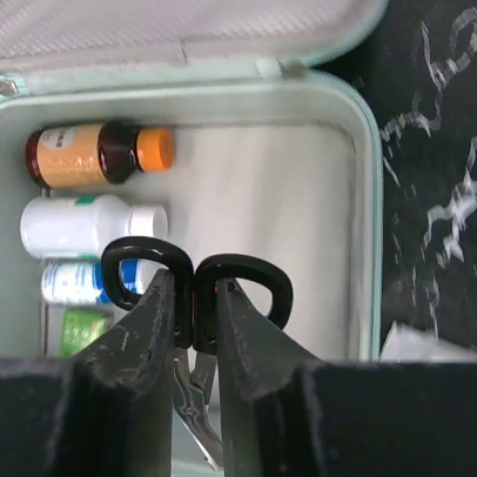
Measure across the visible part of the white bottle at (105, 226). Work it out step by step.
Actual size ≈ 10.4 cm
Endpoints: (20, 229), (167, 224)
Size in pixels = √((167 - 20)² + (229 - 224)²) = 147 px
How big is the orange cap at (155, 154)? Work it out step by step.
Actual size ≈ 2.8 cm
Endpoints: (153, 128), (157, 170)
Size in pixels = √((157 - 153)² + (170 - 128)²) = 42 px
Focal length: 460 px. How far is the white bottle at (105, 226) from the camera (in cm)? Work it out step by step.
Depth = focal length × actual size / size in pixels = 460 × 10.4 / 147 = 32.5 cm
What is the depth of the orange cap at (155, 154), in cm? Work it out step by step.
Depth = focal length × actual size / size in pixels = 460 × 2.8 / 42 = 30.7 cm
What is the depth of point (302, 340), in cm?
31.2
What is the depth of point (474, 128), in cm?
28.6
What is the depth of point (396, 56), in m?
0.298
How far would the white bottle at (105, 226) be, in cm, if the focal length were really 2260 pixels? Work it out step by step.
Depth = focal length × actual size / size in pixels = 2260 × 10.4 / 147 = 159.9 cm
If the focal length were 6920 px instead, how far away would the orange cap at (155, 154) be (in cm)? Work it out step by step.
Depth = focal length × actual size / size in pixels = 6920 × 2.8 / 42 = 461.3 cm
